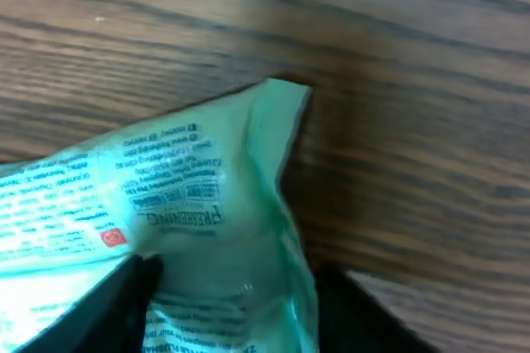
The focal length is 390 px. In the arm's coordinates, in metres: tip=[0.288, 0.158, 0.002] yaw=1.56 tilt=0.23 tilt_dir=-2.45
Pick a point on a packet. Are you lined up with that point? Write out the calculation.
Packet: at (95, 205)
Going straight down, the gripper lands at: (233, 279)
Error right in the image ≈ -0.035 m
Error up in the image ≈ 0.017 m
Image right, in the arm's axes = (cos(yaw), sin(yaw)) = (cos(1.56), sin(1.56)) = (0.011, 1.000)
Image up, in the arm's axes = (-sin(yaw), cos(yaw)) = (-1.000, 0.011)
Move = error right * image right + error up * image up = -0.035 * (0.011, 1.000) + 0.017 * (-1.000, 0.011) = (-0.017, -0.035) m
New position = tip + move = (0.288, 0.158) + (-0.017, -0.035) = (0.271, 0.123) m
Length of the move = sqrt((-0.017)^2 + (-0.035)^2) = 0.039 m
Lined up (within 0.02 m)? 0.039 >= 0.02, so no
